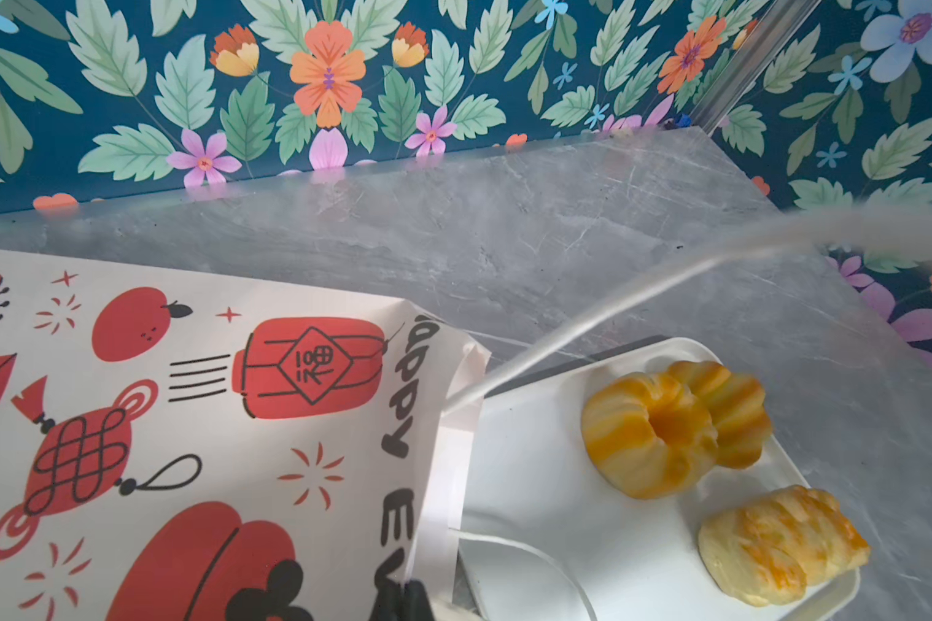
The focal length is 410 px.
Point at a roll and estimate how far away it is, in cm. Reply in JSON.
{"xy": [776, 543], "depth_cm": 27.7}
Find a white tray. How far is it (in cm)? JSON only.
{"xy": [605, 572], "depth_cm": 29.0}
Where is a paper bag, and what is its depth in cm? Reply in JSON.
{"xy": [126, 444], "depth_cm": 17.3}
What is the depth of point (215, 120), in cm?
36.7
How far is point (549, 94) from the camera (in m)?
0.493
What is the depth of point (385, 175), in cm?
44.0
